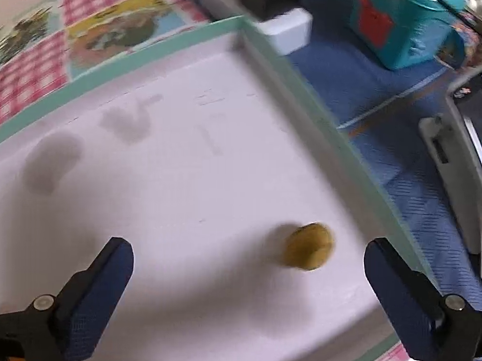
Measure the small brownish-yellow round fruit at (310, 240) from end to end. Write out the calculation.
True size ≈ 2.5 cm
Edges: (303, 269), (315, 222)
Size in pixels = √((315 − 303)² + (269 − 222)²) = 49 px
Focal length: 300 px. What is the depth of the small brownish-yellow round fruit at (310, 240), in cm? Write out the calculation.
Depth = focal length × true size ÷ size in pixels = 300 × 2.5 ÷ 49 = 15.3 cm
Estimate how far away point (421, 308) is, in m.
0.064
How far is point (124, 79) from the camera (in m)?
0.199
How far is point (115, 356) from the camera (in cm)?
12.9
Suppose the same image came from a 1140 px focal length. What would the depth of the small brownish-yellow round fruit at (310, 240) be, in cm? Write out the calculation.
Depth = focal length × true size ÷ size in pixels = 1140 × 2.5 ÷ 49 = 58.2 cm
